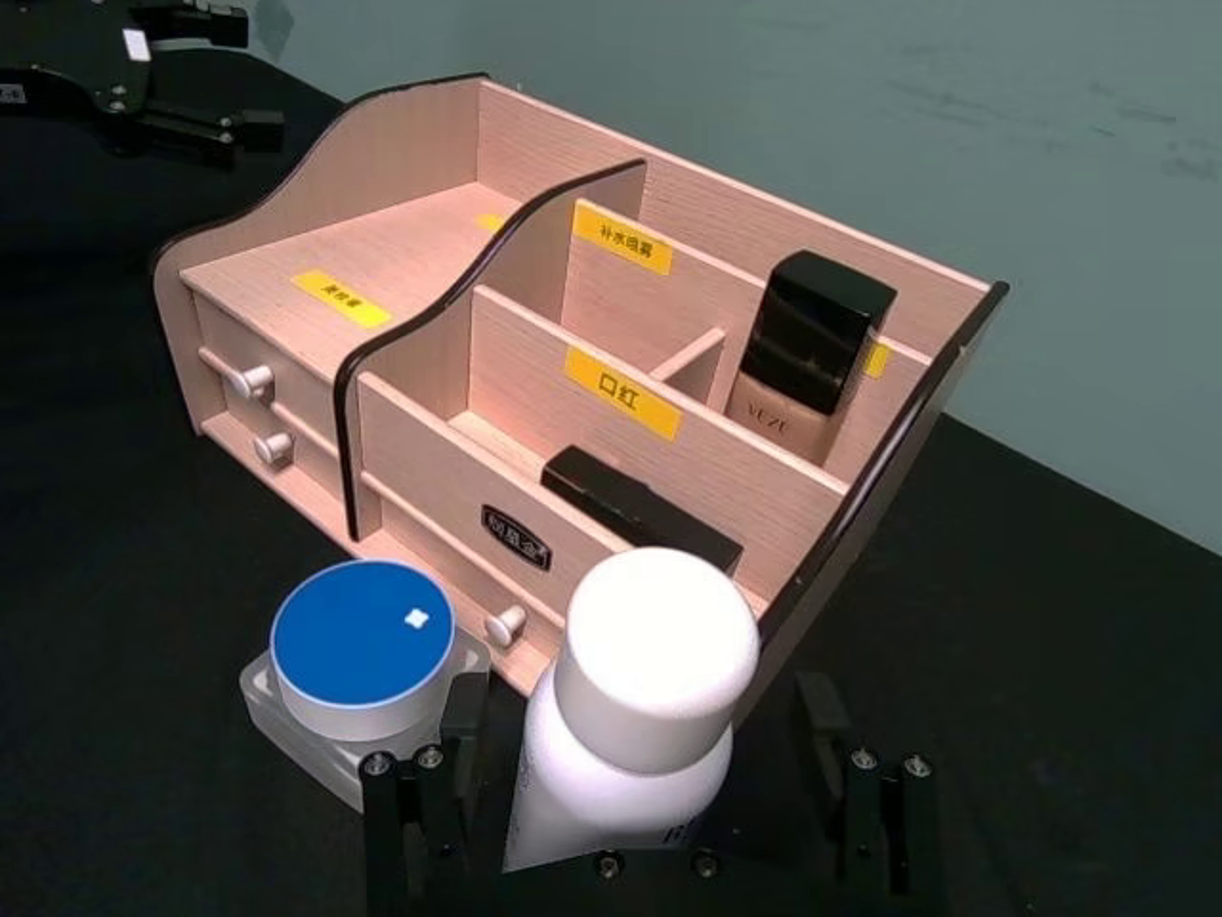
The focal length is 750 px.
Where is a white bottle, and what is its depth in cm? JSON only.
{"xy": [625, 744], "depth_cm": 13.2}
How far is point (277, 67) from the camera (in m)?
0.763
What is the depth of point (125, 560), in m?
0.293
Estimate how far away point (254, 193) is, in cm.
55.0
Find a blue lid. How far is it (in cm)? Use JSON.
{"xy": [363, 631], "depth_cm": 22.6}
